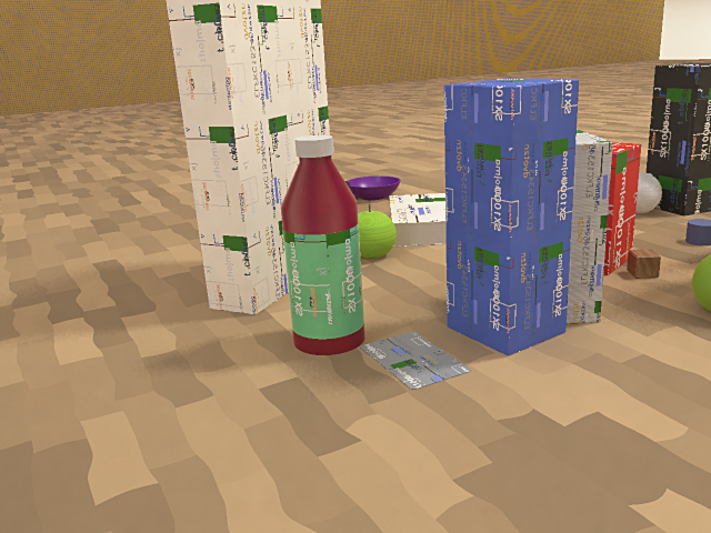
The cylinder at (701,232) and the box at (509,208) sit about 39 cm from each other.
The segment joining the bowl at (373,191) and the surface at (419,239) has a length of 25 cm.
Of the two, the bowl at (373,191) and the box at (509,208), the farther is the bowl.
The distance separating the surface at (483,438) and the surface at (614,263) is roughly 35 cm.
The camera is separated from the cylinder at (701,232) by 74 cm.
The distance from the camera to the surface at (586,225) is 54 cm.
